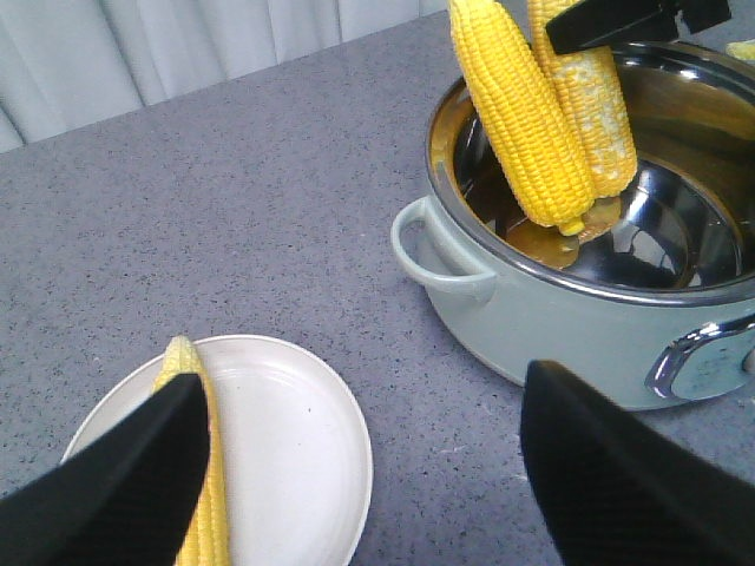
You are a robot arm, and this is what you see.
**Question:** In the photo, do the fingertips sit to the right or to the left of the cream plate at (291, 421)?
**Answer:** Right.

**Question:** If the robot picked up the cream plate at (291, 421), would it need to carry it left or right to reach the pot at (645, 313)?
**Answer:** Right.

**Question:** Keeping the gripper fixed, which way in the image must the corn be moved to line up with it: left or right?
**Answer:** Left.

**Question:** Down or up in the image: which way moves the gripper away from the cream plate at (291, 421)?
**Answer:** Up.

